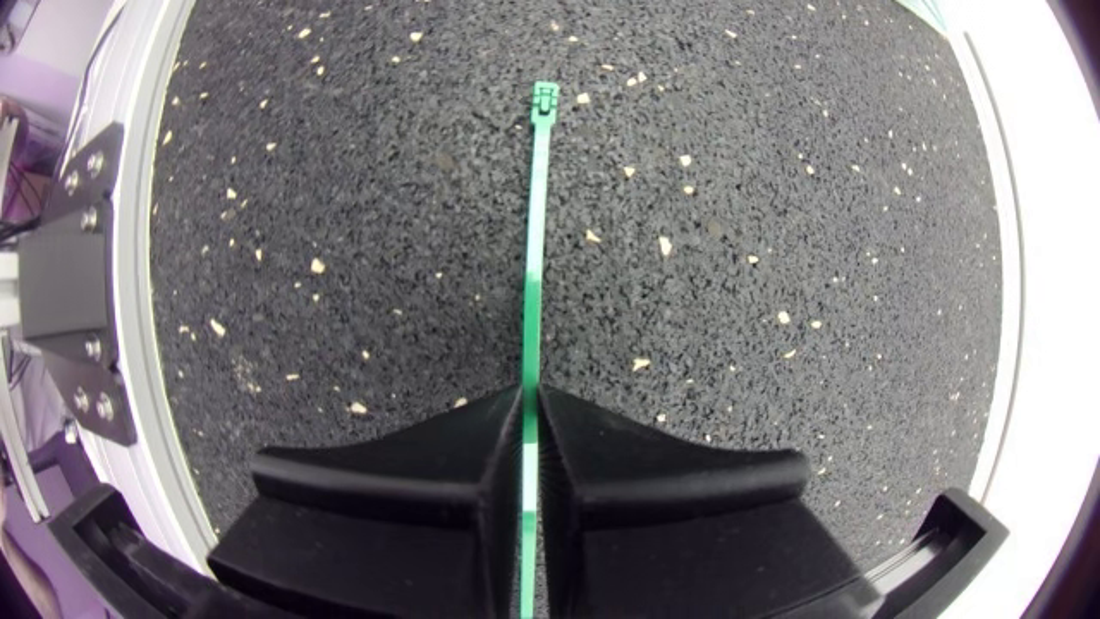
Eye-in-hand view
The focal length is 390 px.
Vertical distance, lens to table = 128 mm.
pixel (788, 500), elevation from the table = 94 mm.
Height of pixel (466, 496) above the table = 92 mm.
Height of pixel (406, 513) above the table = 92 mm.
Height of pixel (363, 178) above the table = 0 mm.
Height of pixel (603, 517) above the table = 93 mm.
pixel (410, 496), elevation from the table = 93 mm.
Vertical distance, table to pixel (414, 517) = 92 mm.
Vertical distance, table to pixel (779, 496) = 94 mm.
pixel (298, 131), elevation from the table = 0 mm.
